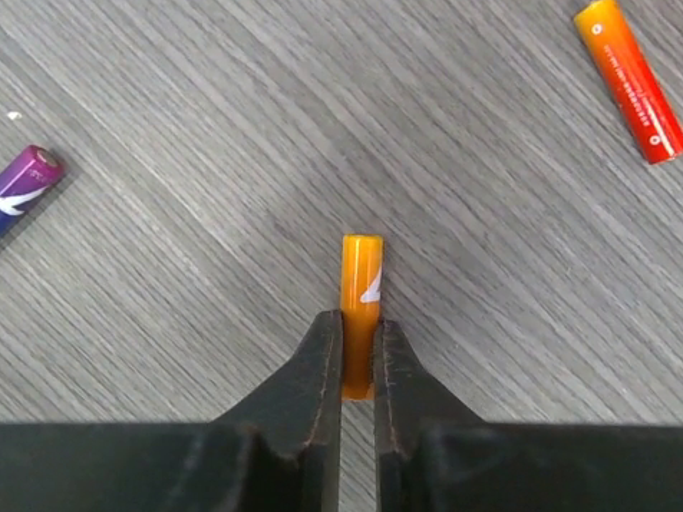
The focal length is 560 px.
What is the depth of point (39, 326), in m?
0.15
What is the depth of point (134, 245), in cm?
15.0
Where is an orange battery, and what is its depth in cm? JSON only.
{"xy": [601, 25], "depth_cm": 13.5}
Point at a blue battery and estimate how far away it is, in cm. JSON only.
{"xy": [33, 172], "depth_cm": 14.0}
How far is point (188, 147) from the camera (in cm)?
14.7
